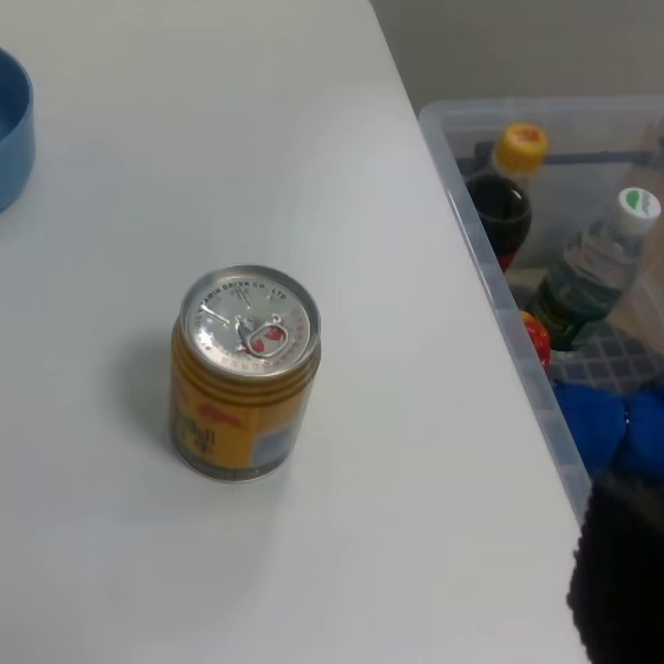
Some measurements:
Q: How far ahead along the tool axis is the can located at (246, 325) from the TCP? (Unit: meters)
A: 0.224 meters
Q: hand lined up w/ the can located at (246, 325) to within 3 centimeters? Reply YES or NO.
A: NO
